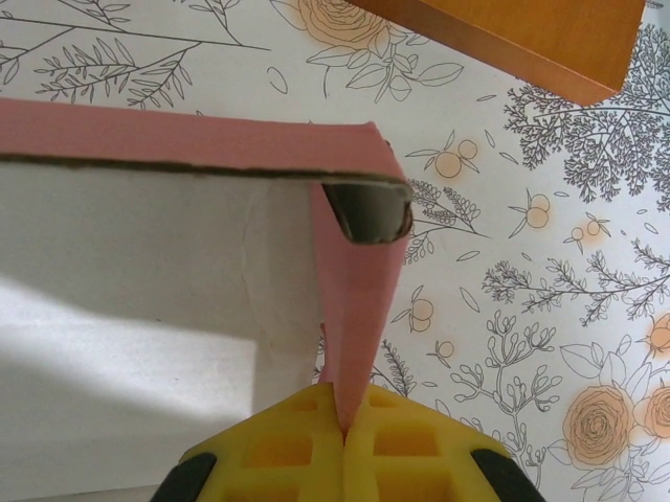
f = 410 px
1. Let me know the depth of the brown-orange booklet at column 503, row 31. (in cm) A rough figure will do. Leave out the unit.
15
2. Need depth of the spot at column 280, row 263 from the camera. (in cm) A rough figure will do. Leave out the unit.
14
3. From the camera, how far is the spot at column 131, row 426? (in cm) A rough figure will do. Leave out the unit.
14
4. Estimate the distance between the camera and the spot at column 492, row 453. (in cm) A rough figure will do. Leave out the unit.
6
5. Give me the depth of the spot at column 224, row 192. (in cm) A rough figure will do. Leave out the unit.
13
6. What is the depth value of the spot at column 342, row 118? (in cm) A rough figure will do. Leave out the unit.
16
7. Give the depth of the spot at column 293, row 463 relative to the camera. (in cm) A rough figure will do. Leave out the unit.
7
8. Are the camera and the spot at column 291, row 221 more than 25 centimetres apart?
no
